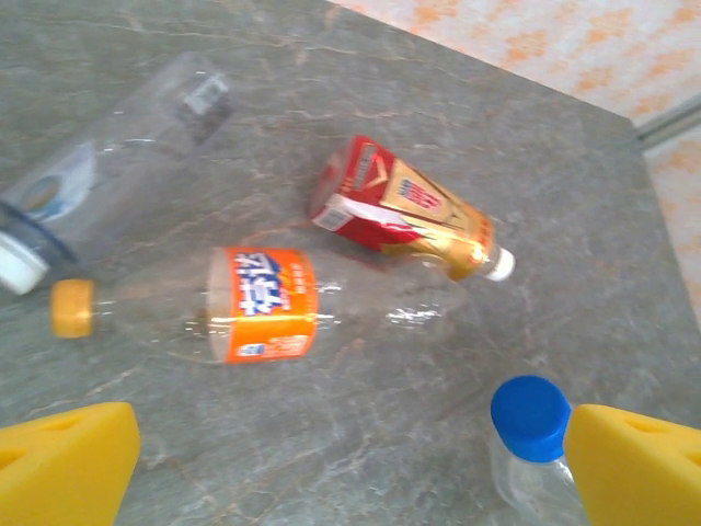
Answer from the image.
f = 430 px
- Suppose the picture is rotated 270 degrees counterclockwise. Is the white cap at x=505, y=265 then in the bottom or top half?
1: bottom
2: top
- 1
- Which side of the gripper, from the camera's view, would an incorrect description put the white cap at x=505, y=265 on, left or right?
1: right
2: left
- 2
